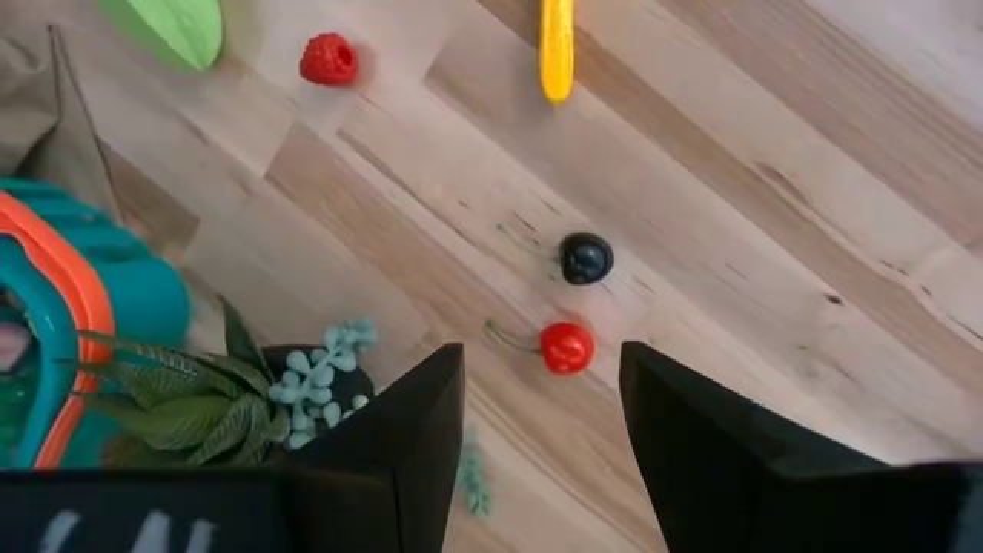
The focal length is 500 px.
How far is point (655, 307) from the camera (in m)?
0.24
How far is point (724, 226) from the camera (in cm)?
22.1
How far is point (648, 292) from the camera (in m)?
0.23
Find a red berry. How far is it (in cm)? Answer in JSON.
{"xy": [329, 62], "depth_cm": 21.9}
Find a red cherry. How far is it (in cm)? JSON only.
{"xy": [564, 338], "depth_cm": 23.6}
